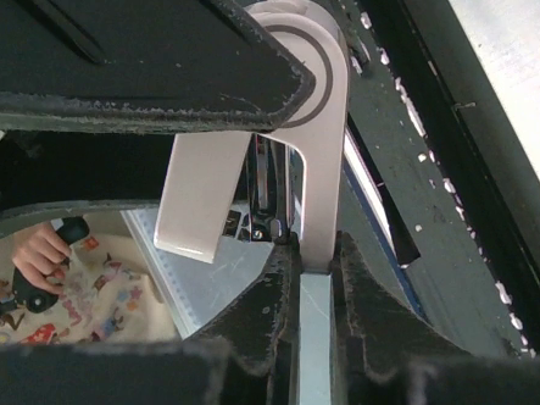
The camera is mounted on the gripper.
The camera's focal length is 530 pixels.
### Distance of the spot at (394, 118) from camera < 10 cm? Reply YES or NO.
NO.

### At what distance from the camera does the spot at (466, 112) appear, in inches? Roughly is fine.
8 in.

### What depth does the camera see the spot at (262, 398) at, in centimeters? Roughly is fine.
4 cm.

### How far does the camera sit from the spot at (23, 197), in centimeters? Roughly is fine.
16 cm.

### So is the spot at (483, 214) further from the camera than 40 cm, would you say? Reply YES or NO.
NO.

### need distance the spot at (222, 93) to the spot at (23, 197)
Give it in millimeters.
97 mm.

